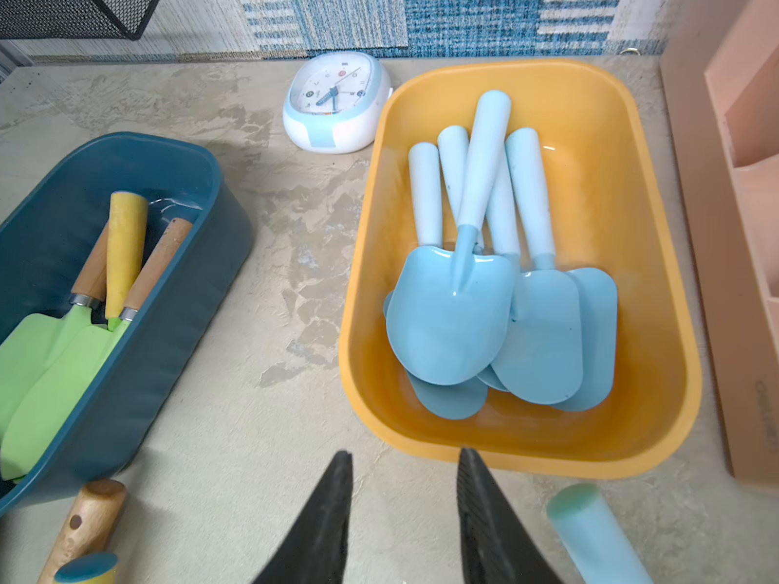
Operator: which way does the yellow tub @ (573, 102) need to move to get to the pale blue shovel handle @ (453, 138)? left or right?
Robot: left
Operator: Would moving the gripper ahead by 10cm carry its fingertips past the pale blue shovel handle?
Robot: no
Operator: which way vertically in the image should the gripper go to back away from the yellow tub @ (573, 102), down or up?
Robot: down
